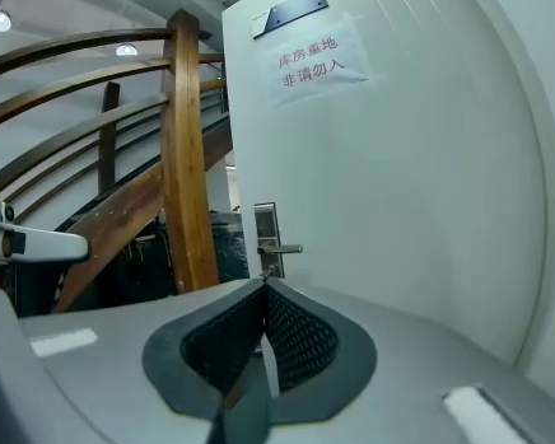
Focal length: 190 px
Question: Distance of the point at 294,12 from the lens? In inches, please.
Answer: About 16.4 inches from the camera.

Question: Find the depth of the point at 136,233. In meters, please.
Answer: Its depth is about 0.712 meters.

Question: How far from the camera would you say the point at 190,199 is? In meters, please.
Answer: 0.796 meters or so.

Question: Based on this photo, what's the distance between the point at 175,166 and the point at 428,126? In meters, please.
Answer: ~0.907 meters

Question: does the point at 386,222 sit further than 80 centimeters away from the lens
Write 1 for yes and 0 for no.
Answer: 0

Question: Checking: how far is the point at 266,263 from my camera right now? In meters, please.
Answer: Roughly 0.604 meters.

